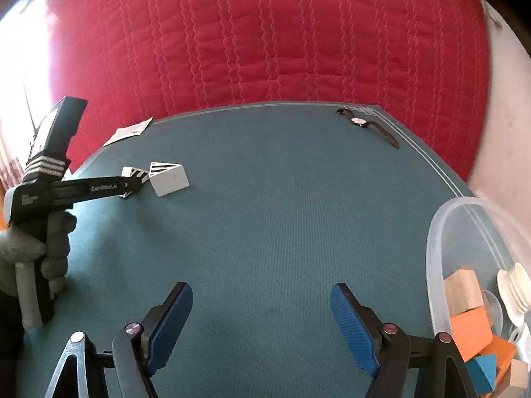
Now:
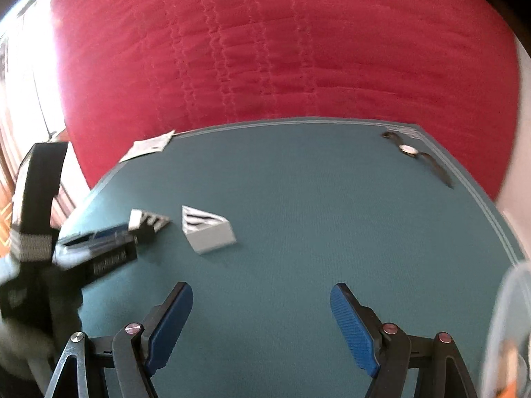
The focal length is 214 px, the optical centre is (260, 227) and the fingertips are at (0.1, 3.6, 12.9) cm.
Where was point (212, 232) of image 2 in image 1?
[169, 176]
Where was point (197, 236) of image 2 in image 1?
[157, 179]
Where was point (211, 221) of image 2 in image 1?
[169, 167]
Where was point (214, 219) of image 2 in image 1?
[172, 166]
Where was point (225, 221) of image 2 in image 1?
[179, 166]
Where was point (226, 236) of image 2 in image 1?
[181, 180]
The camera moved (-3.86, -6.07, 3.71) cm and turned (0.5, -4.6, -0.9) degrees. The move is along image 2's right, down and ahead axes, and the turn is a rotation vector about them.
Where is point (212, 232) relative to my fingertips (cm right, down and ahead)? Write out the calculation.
Same point in image 1: (169, 176)
Lens distortion: too large to triangulate
Depth ≈ 18.9 cm
Right of the camera ≈ -4.4 cm
Down from the camera ≈ 0.4 cm
From the fingertips = (right, down, depth) - fingertips = (-4.4, 0.4, 18.9) - (0.1, 3.6, 12.9) = (-4.5, -3.2, 6.0) cm
Would closing now pinch that exact spot? no
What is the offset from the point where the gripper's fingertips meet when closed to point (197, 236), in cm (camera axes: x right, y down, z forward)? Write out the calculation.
Same point in image 1: (157, 179)
Lens distortion: too large to triangulate
Depth ≈ 18.8 cm
Right of the camera ≈ -5.8 cm
Down from the camera ≈ 0.8 cm
From the fingertips = (right, down, depth) - fingertips = (-5.8, 0.8, 18.8) - (0.1, 3.6, 12.9) = (-5.9, -2.8, 5.9) cm
Would closing now pinch that exact spot? no
